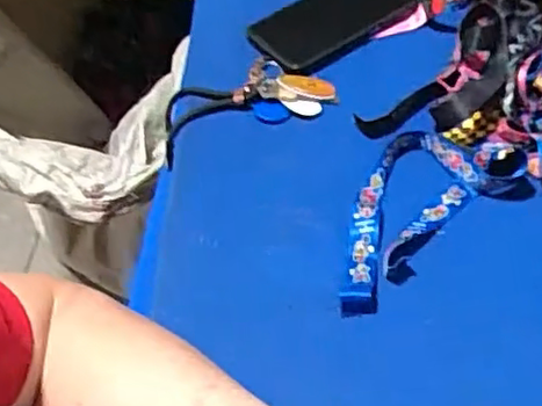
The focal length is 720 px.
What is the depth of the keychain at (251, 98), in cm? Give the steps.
Endpoints: (165, 144), (335, 88)
Real span ≈ 14.6 cm
Span in the image = √((335 - 165)² + (144 - 88)²) = 179 px
Distance = focal length · real span / span in the image = 720 · 14.6 / 179 = 58.7 cm
